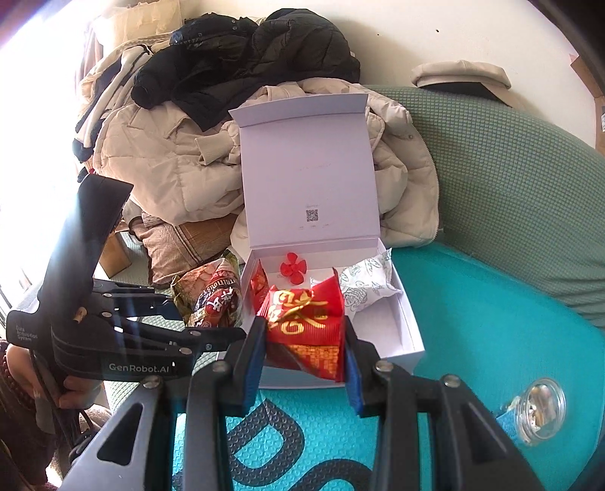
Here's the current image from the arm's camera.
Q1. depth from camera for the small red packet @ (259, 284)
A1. ~32.9 cm

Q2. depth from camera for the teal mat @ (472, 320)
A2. ~27.2 cm

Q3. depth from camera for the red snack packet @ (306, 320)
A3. ~10.1 cm

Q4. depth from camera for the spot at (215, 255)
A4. ~47.8 cm

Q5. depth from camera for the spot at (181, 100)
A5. ~37.5 cm

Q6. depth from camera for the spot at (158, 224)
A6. ~45.9 cm

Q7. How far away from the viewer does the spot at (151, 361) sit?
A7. ~9.0 cm

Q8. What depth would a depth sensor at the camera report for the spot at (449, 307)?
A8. ~30.1 cm

